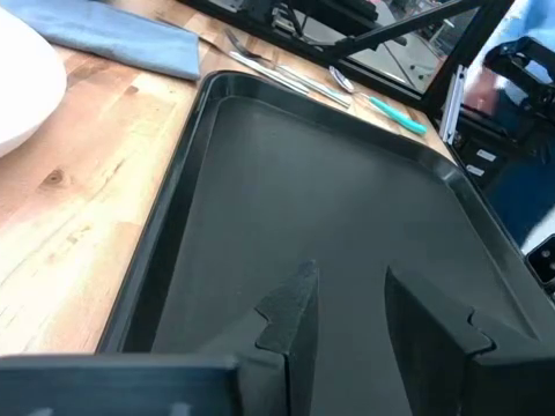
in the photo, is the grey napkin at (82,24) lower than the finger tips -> no
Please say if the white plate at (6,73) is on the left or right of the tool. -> left
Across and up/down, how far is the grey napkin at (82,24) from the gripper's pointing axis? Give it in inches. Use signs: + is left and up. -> (+10.1, +4.2)
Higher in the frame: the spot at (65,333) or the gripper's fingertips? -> the gripper's fingertips
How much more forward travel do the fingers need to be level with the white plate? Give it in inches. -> 8.3
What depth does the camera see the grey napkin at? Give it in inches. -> 15.2
